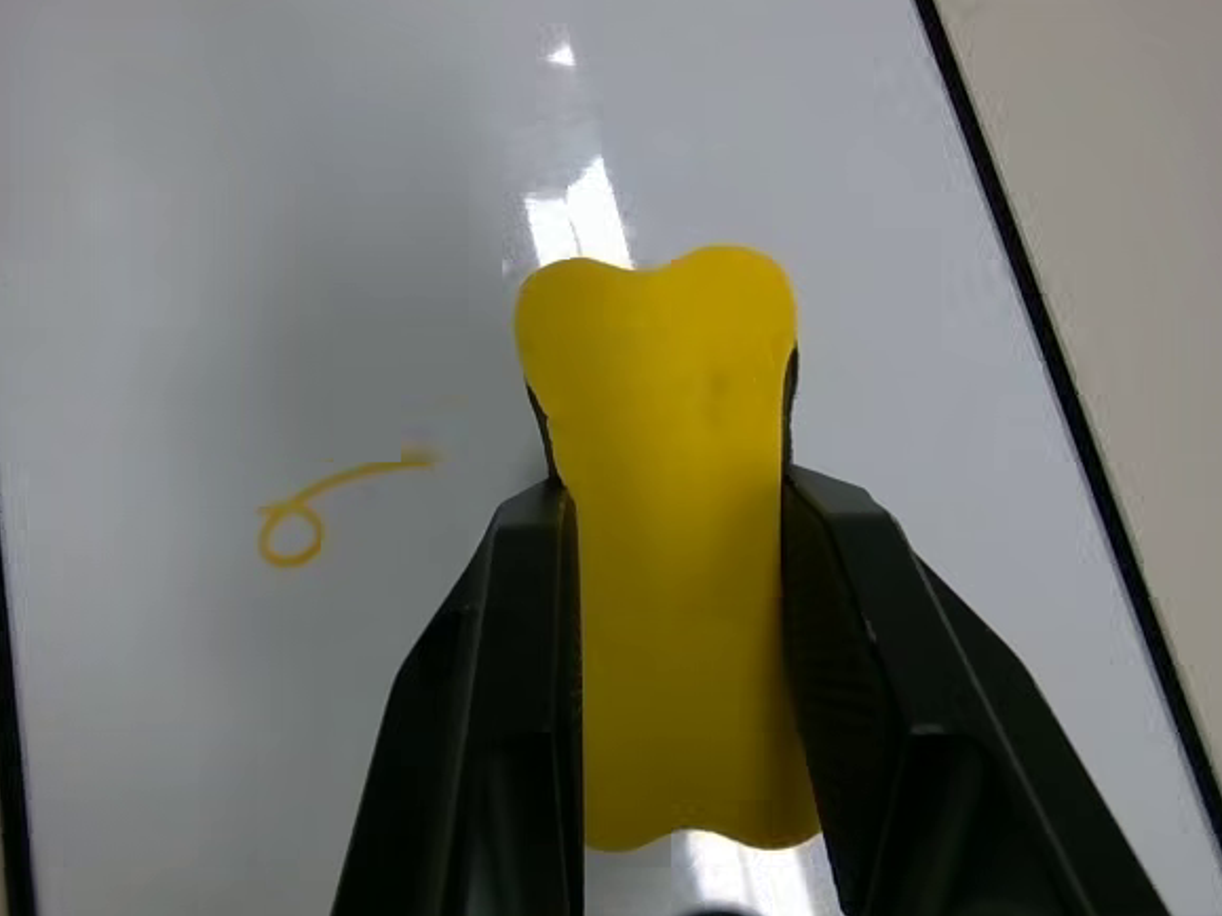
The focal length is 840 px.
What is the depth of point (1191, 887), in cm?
14.5
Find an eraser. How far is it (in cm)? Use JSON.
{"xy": [680, 535], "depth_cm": 9.2}
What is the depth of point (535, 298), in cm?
9.8
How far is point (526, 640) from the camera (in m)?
0.068
